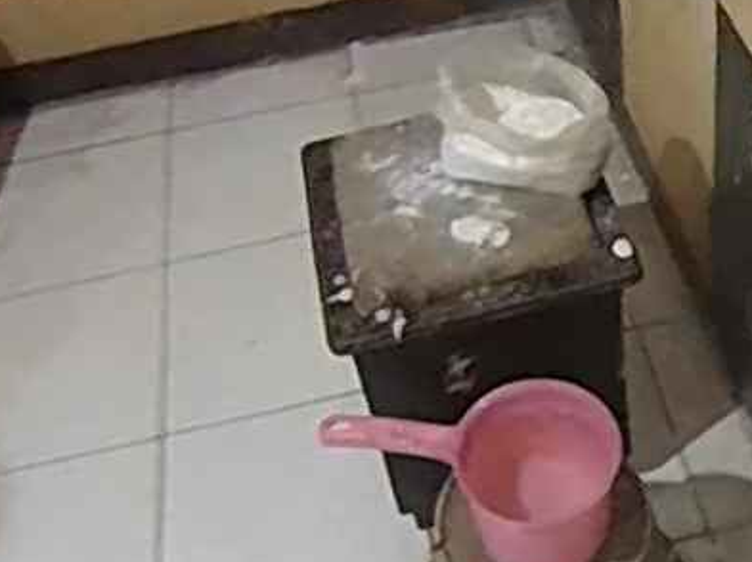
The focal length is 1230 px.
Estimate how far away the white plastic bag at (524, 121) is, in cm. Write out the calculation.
Edge pixels: (438, 121), (611, 121)
Real span: about 17.2 cm
Span in pixels = 611 - 438 = 173 px
Depth = focal length * real span / span in pixels = 1230 * 17.2 / 173 = 122.3 cm
